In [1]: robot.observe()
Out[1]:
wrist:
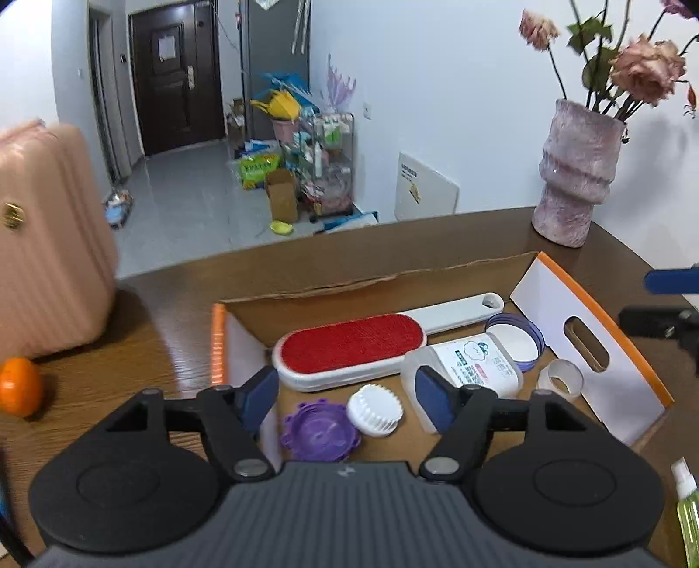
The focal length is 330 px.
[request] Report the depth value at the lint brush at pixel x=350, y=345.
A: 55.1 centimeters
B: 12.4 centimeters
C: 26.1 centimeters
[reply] C: 26.1 centimeters
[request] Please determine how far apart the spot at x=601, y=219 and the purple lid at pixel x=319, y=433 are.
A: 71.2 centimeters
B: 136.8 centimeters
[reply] A: 71.2 centimeters
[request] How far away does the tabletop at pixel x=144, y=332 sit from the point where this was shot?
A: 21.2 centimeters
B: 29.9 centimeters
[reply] B: 29.9 centimeters
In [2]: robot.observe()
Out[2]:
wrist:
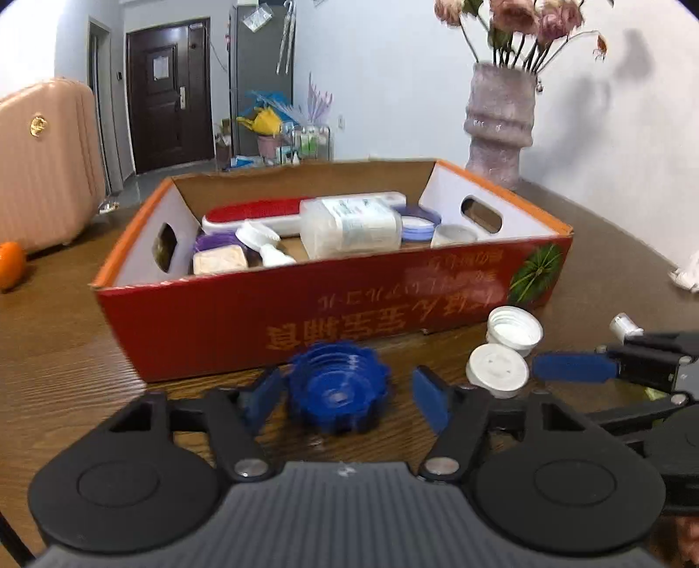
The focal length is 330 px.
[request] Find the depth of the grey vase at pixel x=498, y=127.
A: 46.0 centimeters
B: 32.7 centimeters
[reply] A: 46.0 centimeters
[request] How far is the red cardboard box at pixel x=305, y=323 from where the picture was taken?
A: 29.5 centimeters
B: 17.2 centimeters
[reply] B: 17.2 centimeters
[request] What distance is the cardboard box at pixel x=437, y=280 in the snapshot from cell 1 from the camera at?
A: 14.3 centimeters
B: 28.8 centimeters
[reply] B: 28.8 centimeters
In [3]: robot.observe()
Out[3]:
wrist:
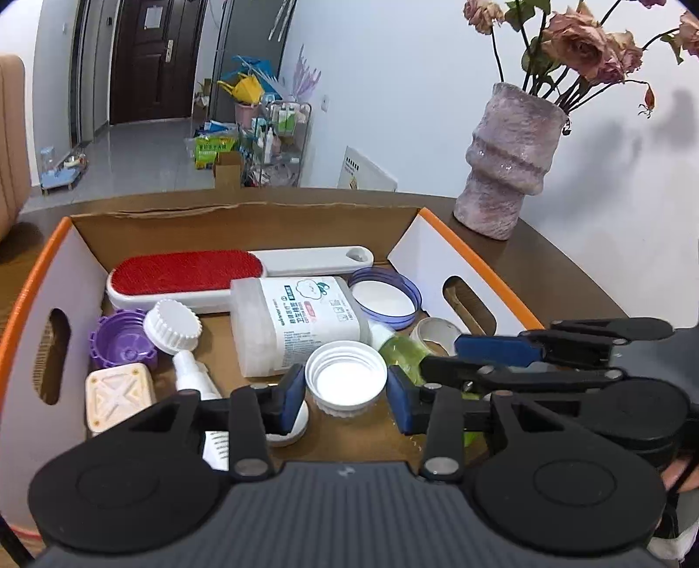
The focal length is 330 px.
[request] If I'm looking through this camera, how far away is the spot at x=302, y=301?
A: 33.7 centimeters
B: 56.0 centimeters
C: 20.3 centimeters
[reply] C: 20.3 centimeters
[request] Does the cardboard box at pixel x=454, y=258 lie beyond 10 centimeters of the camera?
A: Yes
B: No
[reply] A: Yes
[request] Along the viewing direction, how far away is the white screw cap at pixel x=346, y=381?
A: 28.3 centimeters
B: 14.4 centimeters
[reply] B: 14.4 centimeters
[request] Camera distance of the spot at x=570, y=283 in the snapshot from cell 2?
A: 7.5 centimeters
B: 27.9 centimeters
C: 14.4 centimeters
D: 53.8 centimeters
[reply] B: 27.9 centimeters
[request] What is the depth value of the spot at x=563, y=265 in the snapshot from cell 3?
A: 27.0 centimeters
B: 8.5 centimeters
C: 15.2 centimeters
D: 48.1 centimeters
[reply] D: 48.1 centimeters
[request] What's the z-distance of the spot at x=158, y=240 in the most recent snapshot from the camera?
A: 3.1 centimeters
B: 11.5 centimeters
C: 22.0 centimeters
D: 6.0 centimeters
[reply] C: 22.0 centimeters
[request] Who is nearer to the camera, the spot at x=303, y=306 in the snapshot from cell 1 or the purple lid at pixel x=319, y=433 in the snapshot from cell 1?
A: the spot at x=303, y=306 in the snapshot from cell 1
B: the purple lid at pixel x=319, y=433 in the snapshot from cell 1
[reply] B: the purple lid at pixel x=319, y=433 in the snapshot from cell 1
